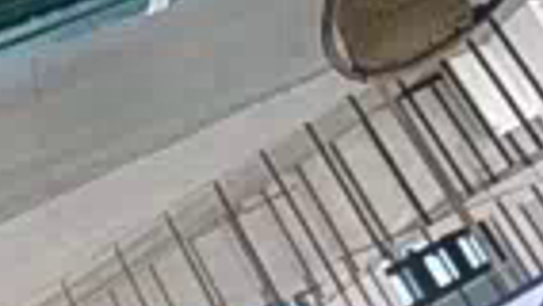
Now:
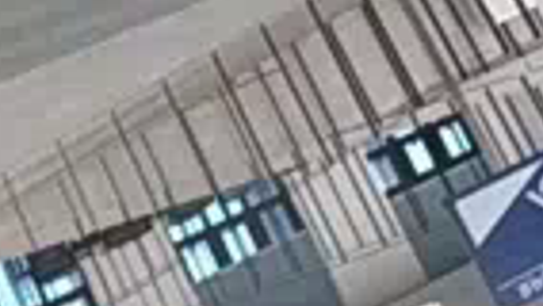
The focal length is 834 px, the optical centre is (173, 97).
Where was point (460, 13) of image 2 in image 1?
[464, 126]
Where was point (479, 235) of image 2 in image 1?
out of view
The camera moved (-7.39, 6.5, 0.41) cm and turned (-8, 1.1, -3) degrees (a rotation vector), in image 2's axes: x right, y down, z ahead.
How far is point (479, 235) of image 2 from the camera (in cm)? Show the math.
Match in image 1: out of view, so can't triangulate
Depth: about 344.8 cm
